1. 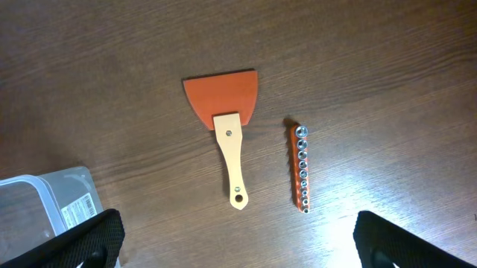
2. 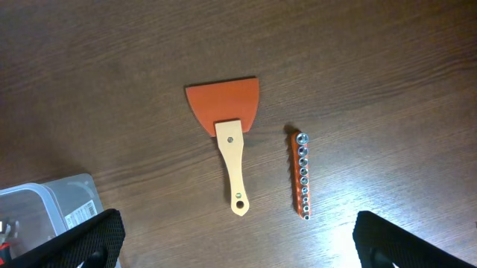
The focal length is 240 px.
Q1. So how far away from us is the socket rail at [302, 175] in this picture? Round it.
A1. Depth: 0.32 meters.

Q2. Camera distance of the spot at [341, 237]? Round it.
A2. It's roughly 0.35 meters from the lens.

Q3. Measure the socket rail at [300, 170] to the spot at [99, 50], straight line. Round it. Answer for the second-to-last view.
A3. I get 0.31 meters.

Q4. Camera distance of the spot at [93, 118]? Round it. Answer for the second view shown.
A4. Somewhere near 0.33 meters.

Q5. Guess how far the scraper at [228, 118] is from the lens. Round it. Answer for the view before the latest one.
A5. That's 0.31 meters.

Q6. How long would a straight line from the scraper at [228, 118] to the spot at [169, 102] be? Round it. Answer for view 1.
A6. About 0.09 meters.

